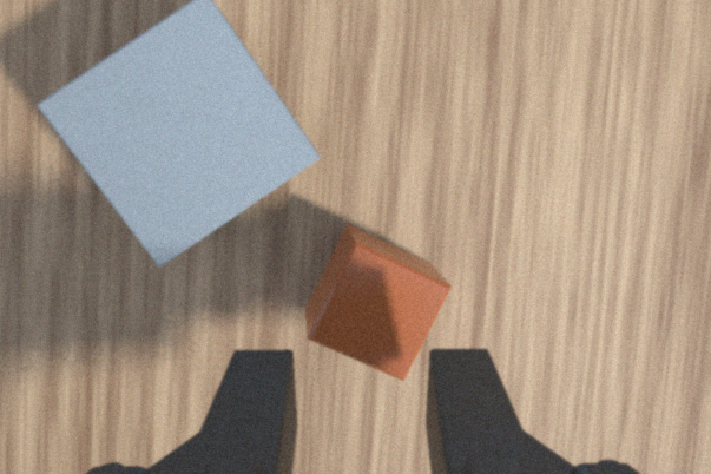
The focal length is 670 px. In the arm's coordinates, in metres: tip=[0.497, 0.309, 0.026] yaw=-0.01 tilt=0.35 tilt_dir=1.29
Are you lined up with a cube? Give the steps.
Cube: pixel (375, 303)
Going straight down, the gripper lands at: (352, 349)
Error right in the image: about 0.005 m
Error up in the image: about 0.009 m
Image right, in the arm's axes = (cos(yaw), sin(yaw)) = (cos(-0.01), sin(-0.01)) = (1.000, -0.010)
Image up, in the arm's axes = (-sin(yaw), cos(yaw)) = (0.010, 1.000)
Move = error right * image right + error up * image up = 0.005 * (1.000, -0.010) + 0.009 * (0.010, 1.000) = (0.005, 0.009) m
Goal = tip + move = (0.497, 0.309) + (0.005, 0.009) = (0.502, 0.318) m
Distance to move = sqrt(0.005^2 + 0.009^2) = 0.010 m
Lined up (within 0.02 m)? 0.010 < 0.02, so yes
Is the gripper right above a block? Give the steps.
Block: pixel (180, 129)
Going straight down, the gripper lands at: (352, 349)
Error right in the image: about -0.029 m
Error up in the image: about 0.044 m
Image right, in the arm's axes = (cos(yaw), sin(yaw)) = (cos(-0.01), sin(-0.01)) = (1.000, -0.010)
Image up, in the arm's axes = (-sin(yaw), cos(yaw)) = (0.010, 1.000)
Move = error right * image right + error up * image up = -0.029 * (1.000, -0.010) + 0.044 * (0.010, 1.000) = (-0.029, 0.044) m
Goal = tip + move = (0.497, 0.309) + (-0.029, 0.044) = (0.468, 0.353) m
Distance to move = sqrt((-0.029)^2 + 0.044^2) = 0.053 m
Lined up (within 0.02 m)? 0.053 >= 0.02, so no
